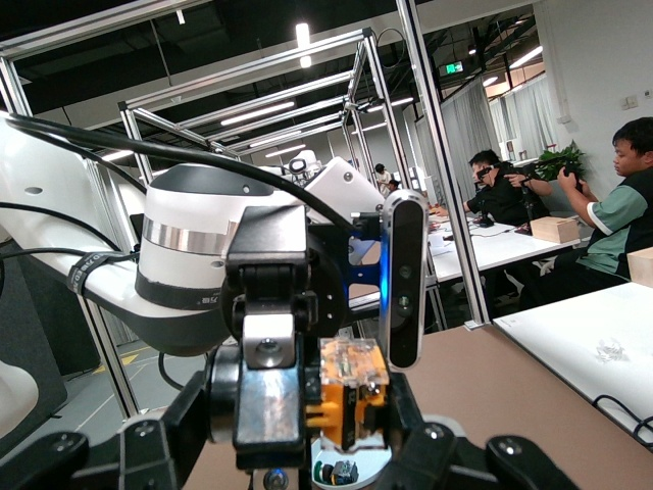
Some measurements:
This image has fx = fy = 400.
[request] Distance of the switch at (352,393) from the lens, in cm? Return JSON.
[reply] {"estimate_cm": 13.3}
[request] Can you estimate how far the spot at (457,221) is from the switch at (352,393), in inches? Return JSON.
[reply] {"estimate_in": 44.9}
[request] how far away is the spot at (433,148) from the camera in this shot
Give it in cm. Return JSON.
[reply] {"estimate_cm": 117.7}
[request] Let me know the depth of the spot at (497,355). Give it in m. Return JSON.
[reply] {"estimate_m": 1.025}
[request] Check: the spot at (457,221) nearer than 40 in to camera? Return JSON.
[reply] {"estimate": false}
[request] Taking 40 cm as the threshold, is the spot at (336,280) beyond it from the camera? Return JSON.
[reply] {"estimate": false}
